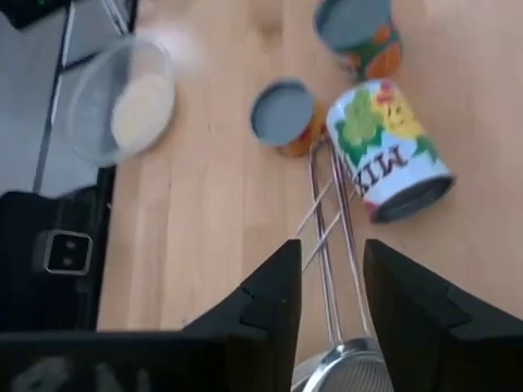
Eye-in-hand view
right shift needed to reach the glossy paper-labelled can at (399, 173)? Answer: Yes
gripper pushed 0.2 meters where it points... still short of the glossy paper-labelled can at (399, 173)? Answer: No
